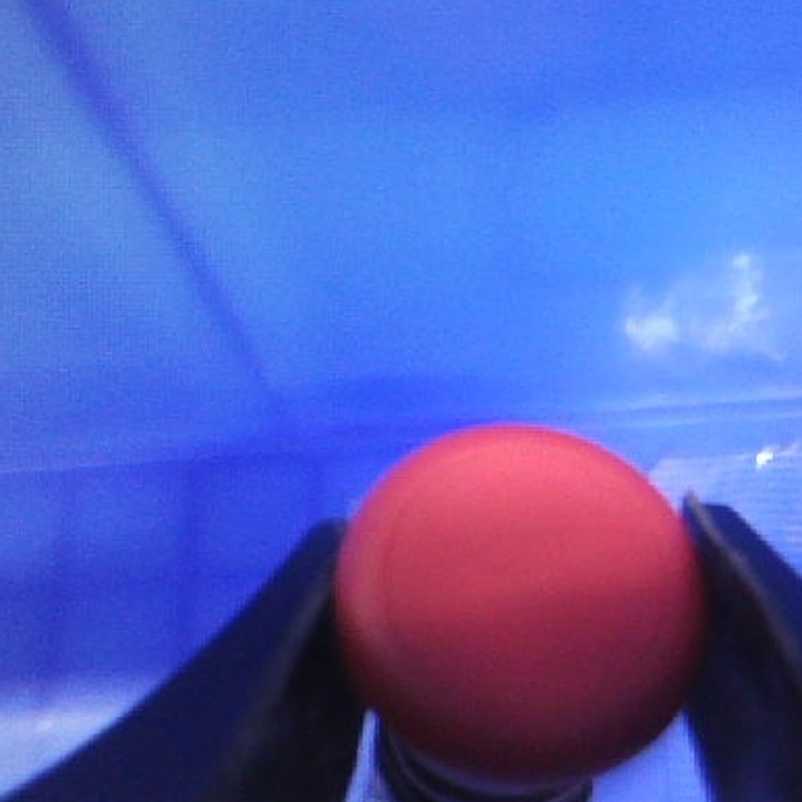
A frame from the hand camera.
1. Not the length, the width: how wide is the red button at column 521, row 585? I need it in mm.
35 mm
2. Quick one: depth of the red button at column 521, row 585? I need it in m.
About 0.093 m from the camera.
